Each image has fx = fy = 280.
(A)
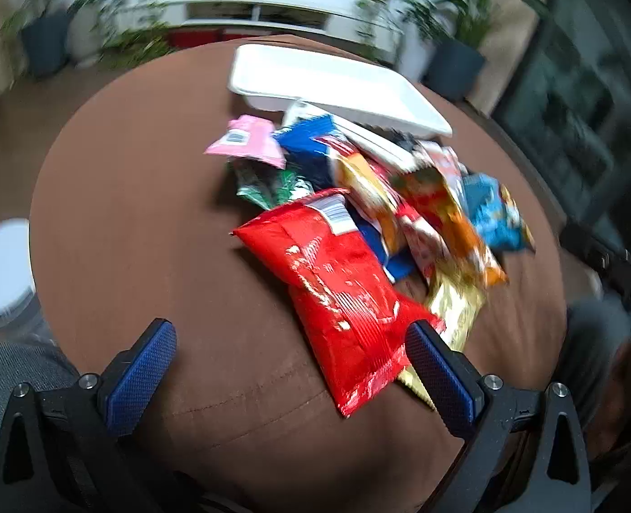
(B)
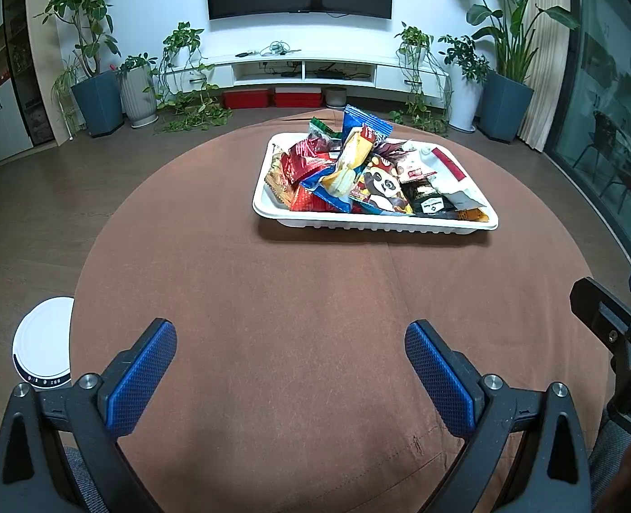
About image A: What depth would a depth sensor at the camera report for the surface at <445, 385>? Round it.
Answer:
roughly 8 centimeters
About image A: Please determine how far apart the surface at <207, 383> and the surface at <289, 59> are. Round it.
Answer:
roughly 52 centimeters
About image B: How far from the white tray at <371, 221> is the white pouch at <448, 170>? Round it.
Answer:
roughly 17 centimeters
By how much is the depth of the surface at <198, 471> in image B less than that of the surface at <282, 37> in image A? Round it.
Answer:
44 centimeters
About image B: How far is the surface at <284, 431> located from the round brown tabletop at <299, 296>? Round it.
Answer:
roughly 12 centimeters
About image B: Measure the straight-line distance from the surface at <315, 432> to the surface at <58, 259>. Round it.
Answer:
roughly 141 centimeters
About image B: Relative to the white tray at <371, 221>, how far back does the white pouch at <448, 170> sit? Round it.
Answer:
roughly 7 centimeters
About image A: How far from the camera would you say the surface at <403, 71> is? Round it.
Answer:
roughly 213 centimeters
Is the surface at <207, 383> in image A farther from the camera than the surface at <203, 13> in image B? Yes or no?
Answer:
no
